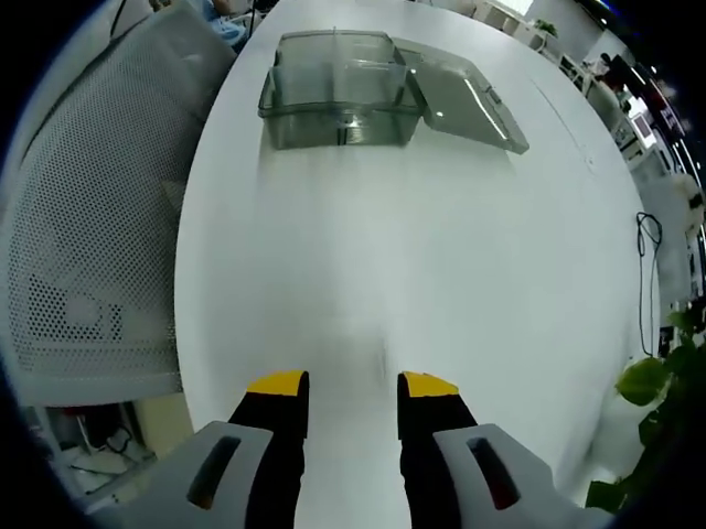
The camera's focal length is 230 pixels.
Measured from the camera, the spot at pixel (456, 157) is 6.9 in away.
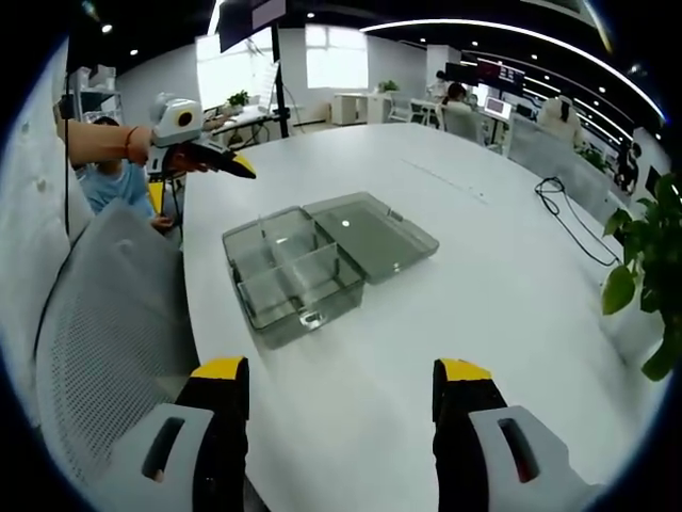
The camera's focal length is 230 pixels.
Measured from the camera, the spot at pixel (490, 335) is 8.0 in away.
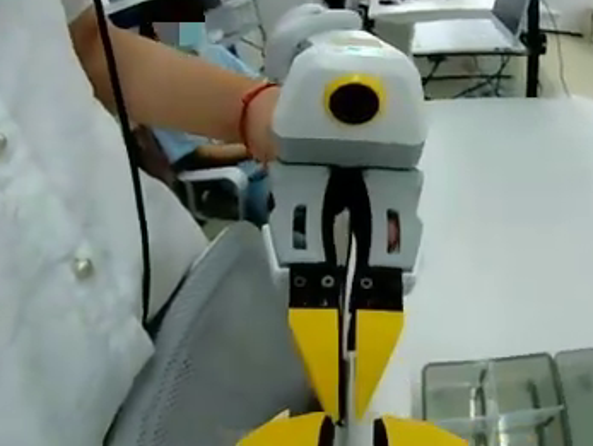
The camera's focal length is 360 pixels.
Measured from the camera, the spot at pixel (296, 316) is 5.9 in away.
